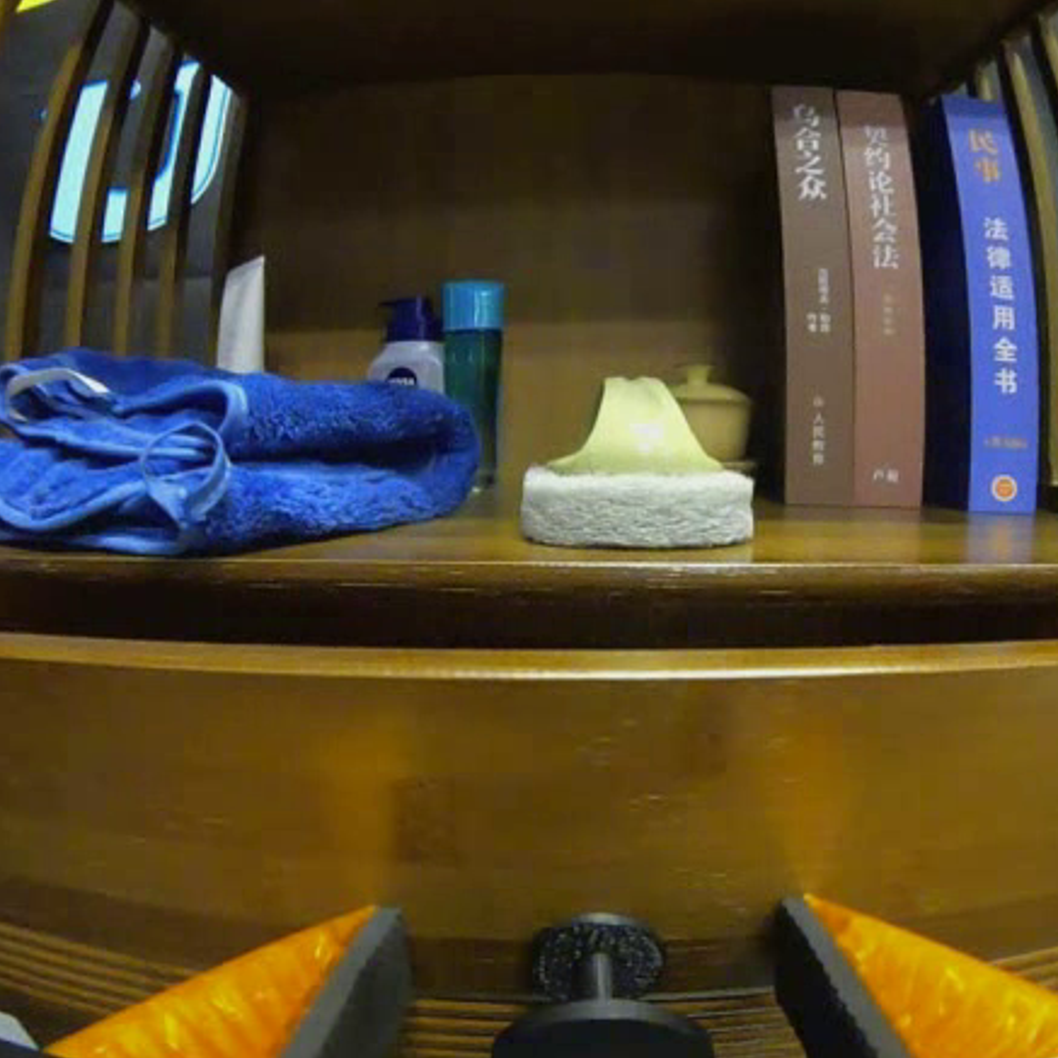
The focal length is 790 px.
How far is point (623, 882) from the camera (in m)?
0.138
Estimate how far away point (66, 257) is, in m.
0.323
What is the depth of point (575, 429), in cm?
54.1
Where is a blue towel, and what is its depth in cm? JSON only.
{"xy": [168, 453], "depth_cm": 22.4}
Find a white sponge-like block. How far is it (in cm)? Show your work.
Pixel: (577, 507)
Edges: (521, 505), (751, 511)
Span in the image = √((751 - 521)² + (511 - 505)²) = 230 px
Physical span ≈ 7.0 cm
Distance from the camera = focal length · physical span / span in the image = 790 · 7.0 / 230 = 24.0 cm
